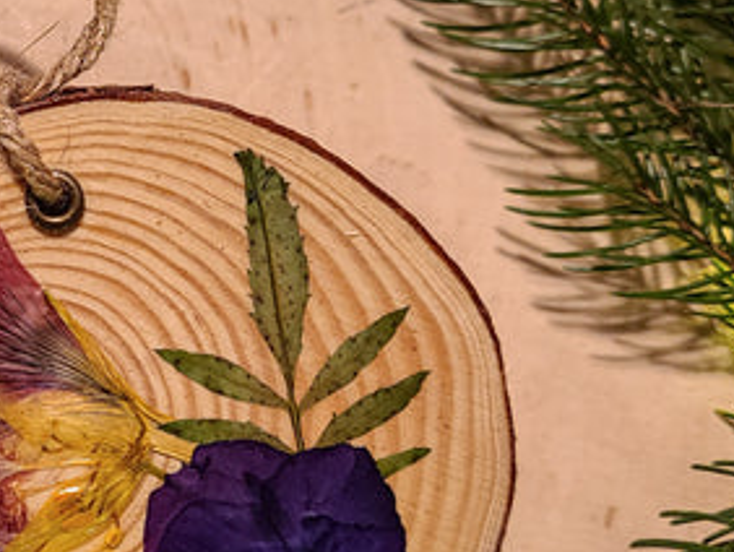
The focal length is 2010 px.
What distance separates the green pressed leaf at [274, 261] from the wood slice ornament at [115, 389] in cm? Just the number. 2
